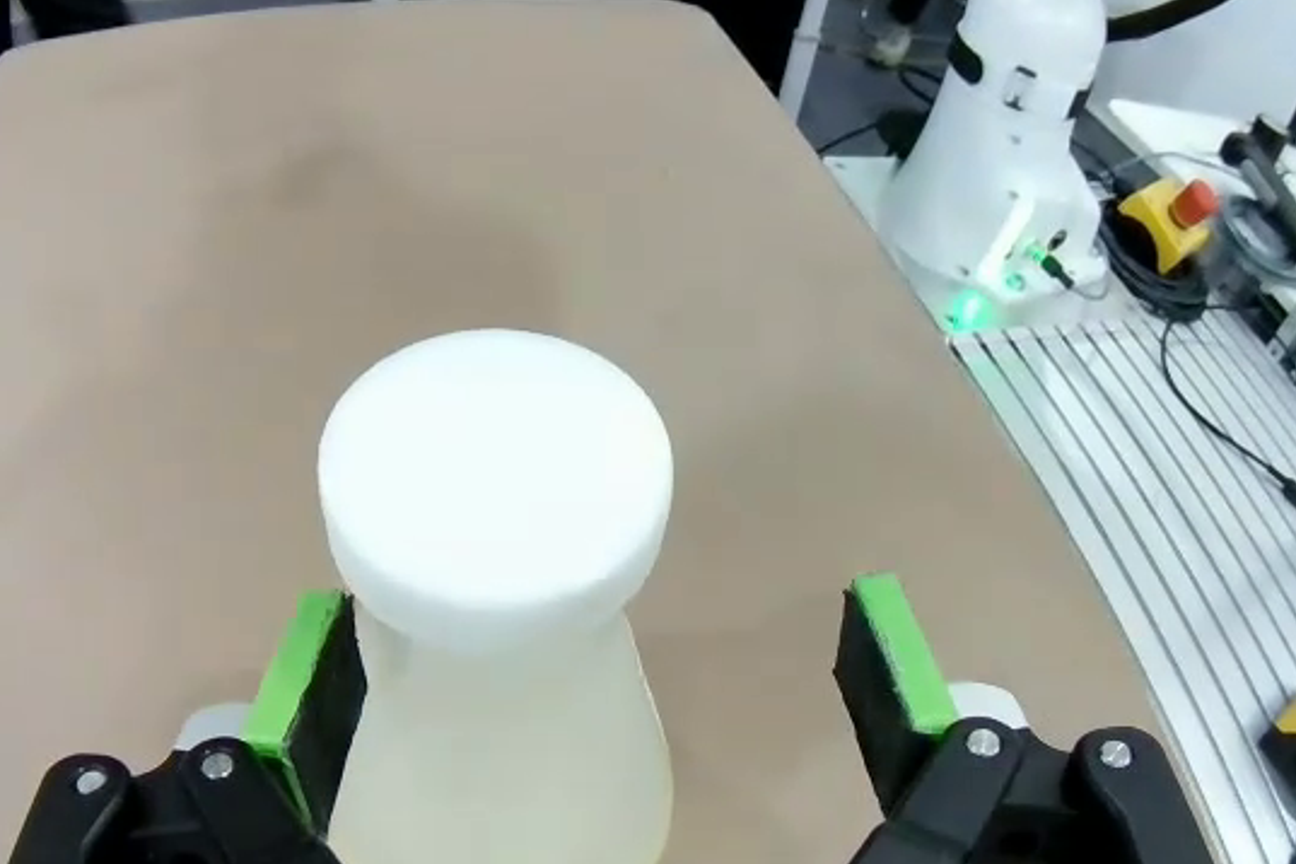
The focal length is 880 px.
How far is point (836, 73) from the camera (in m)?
2.458
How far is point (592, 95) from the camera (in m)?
0.554
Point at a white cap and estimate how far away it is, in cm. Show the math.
Location: (495, 479)
Edge pixels: (327, 521), (668, 453)
Apparent size = sqrt((668 - 327)^2 + (521 - 453)^2) = 348 px
Actual size ≈ 5.0 cm
Depth = focal length * actual size / apparent size = 880 * 5.0 / 348 = 12.6 cm
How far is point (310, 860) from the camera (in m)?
0.077
